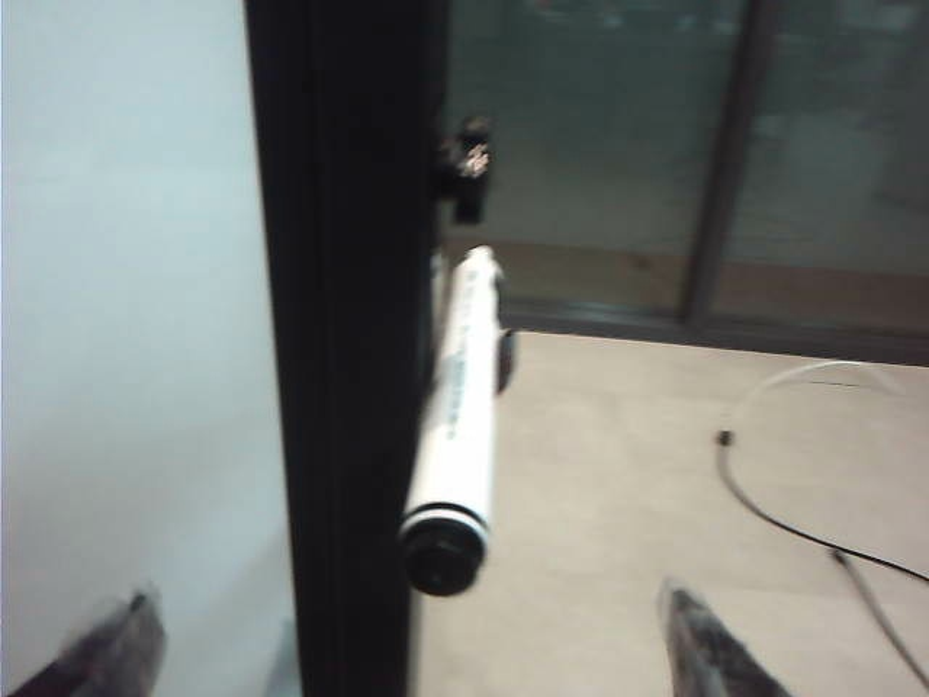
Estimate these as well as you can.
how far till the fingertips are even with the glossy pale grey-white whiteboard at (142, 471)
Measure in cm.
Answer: Roughly 7.8 cm.
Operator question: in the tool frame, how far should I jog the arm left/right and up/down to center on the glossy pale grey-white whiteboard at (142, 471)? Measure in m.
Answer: Aligning the claw with the glossy pale grey-white whiteboard at (142, 471) in the gripper's own frame takes 0.086 m to the left and 0.047 m down.
